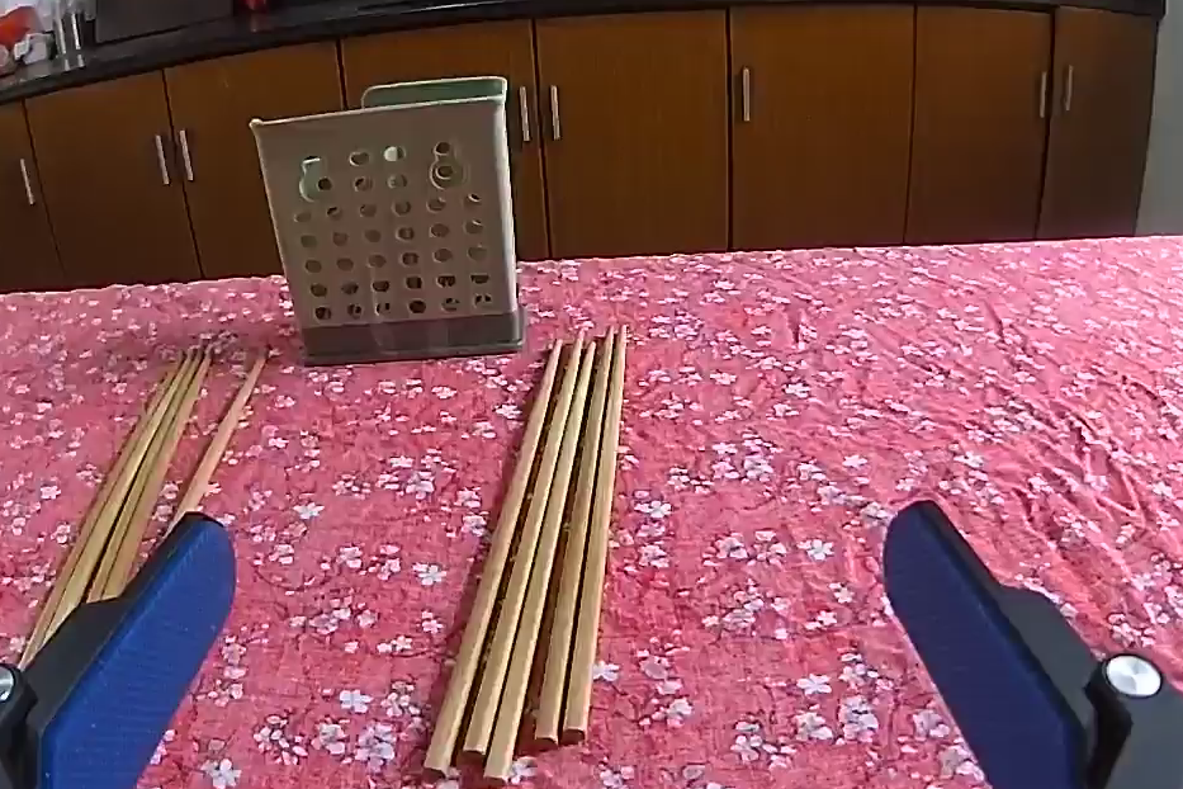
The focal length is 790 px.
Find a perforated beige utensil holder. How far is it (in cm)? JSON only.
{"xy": [389, 202], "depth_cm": 39.5}
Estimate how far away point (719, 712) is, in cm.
21.3
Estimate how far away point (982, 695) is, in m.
0.074
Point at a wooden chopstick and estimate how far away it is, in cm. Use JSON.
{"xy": [439, 756], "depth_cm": 19.9}
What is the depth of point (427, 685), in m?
0.229
